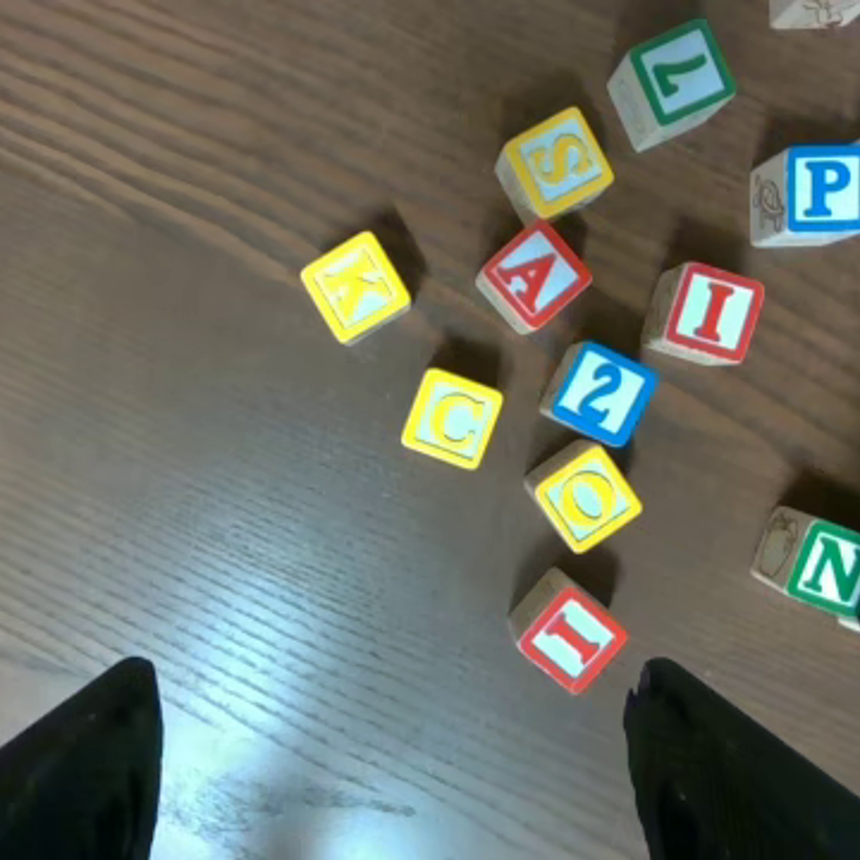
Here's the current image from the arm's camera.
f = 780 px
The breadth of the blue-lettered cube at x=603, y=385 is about 3.4 centimetres.
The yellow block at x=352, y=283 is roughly 3.0 centimetres across.
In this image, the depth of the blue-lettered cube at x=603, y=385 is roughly 27.6 centimetres.
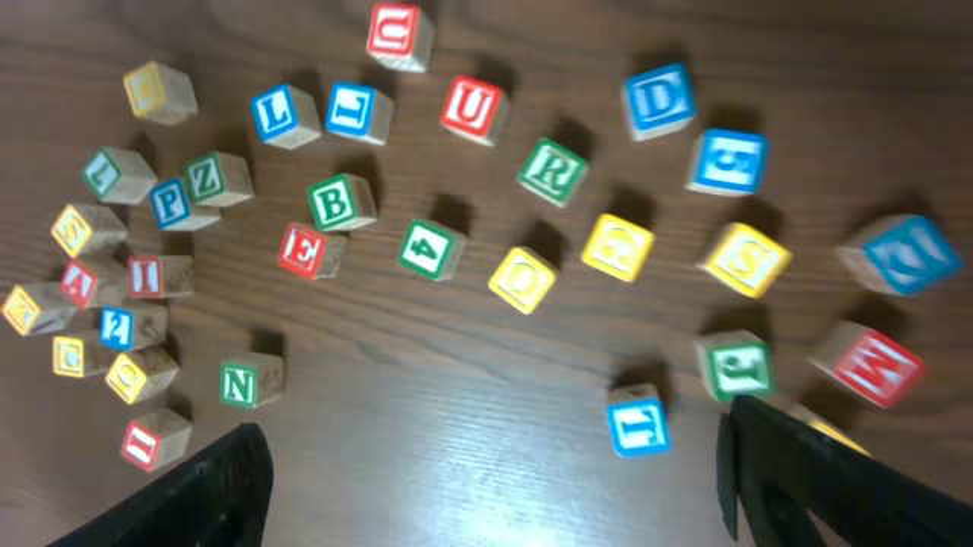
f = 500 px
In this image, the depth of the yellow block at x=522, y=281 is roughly 28.8 centimetres.
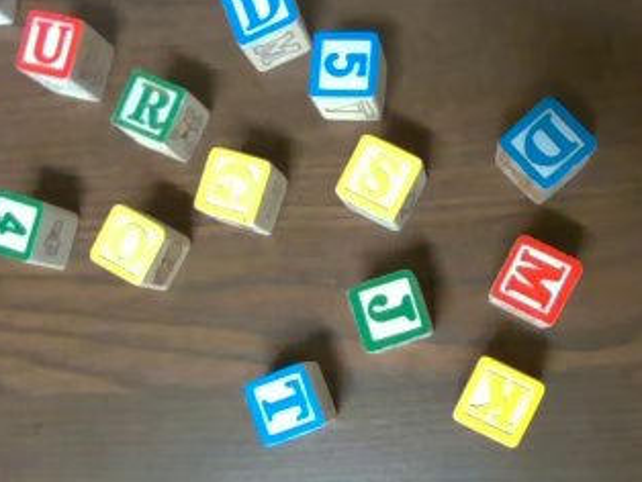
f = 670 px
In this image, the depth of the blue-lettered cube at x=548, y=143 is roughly 28.0 centimetres.
